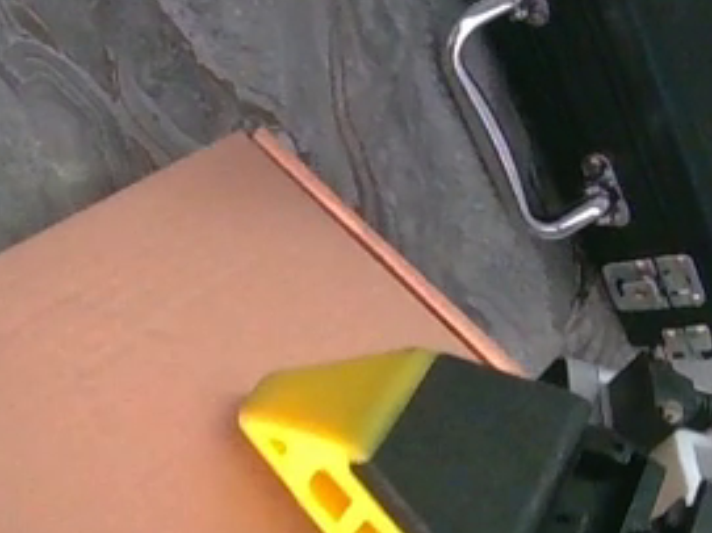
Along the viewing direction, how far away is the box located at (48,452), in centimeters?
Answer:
19.5
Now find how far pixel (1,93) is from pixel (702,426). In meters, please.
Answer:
0.196
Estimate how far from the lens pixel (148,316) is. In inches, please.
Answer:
9.0
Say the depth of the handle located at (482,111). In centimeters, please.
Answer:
41.7
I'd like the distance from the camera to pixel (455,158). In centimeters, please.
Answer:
41.8
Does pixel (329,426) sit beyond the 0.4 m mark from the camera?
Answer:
no
